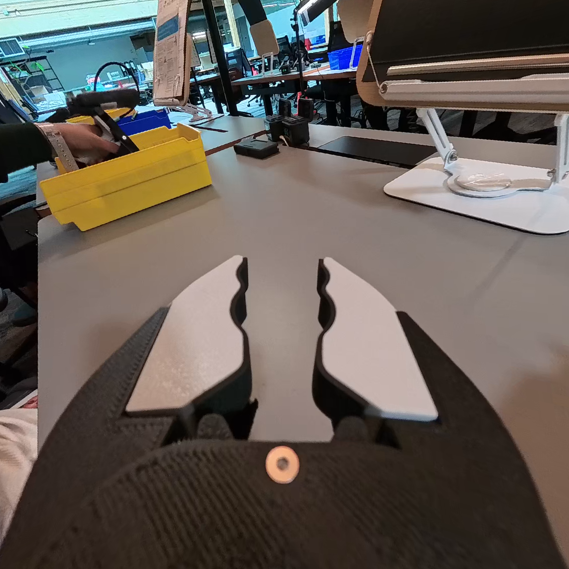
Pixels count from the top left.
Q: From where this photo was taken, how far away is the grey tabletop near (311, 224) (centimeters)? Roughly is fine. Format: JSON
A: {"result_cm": 39}
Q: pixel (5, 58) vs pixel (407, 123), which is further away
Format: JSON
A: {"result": "pixel (5, 58)"}
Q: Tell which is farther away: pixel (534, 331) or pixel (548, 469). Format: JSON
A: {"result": "pixel (534, 331)"}
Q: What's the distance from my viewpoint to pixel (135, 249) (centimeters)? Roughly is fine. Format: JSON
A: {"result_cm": 43}
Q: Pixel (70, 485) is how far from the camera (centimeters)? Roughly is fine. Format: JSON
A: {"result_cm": 5}
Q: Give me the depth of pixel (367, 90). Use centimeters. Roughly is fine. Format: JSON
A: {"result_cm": 36}
